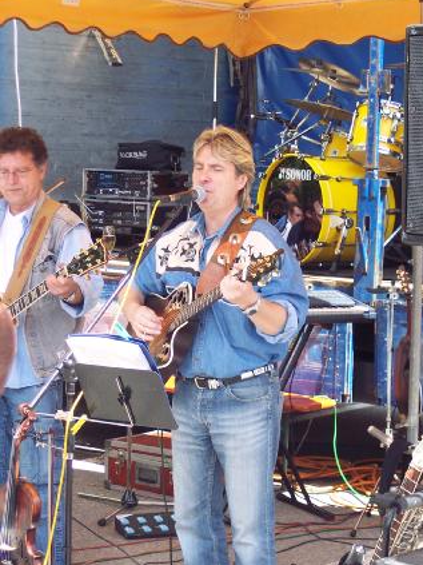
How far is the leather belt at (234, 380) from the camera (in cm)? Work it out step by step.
Edges: (182, 380), (276, 365)
Physical span across the view ≈ 32.5 cm
Apparent span = √((276 - 182)² + (380 - 365)²) = 95 px
Focal length ≈ 1760 px
Distance = focal length · physical span / apparent span = 1760 · 32.5 / 95 = 602.1 cm
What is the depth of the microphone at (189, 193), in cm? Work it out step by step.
Edges: (169, 201), (205, 191)
Physical span across the view ≈ 12.5 cm
Apparent span = √((205 - 169)² + (201 - 191)²) = 37 px
Distance = focal length · physical span / apparent span = 1760 · 12.5 / 37 = 594.6 cm
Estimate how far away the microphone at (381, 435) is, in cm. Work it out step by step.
Edges: (366, 430), (392, 442)
Physical span across the view ≈ 12.3 cm
Apparent span = √((392 - 366)² + (442 - 430)²) = 29 px
Distance = focal length · physical span / apparent span = 1760 · 12.3 / 29 = 746.5 cm
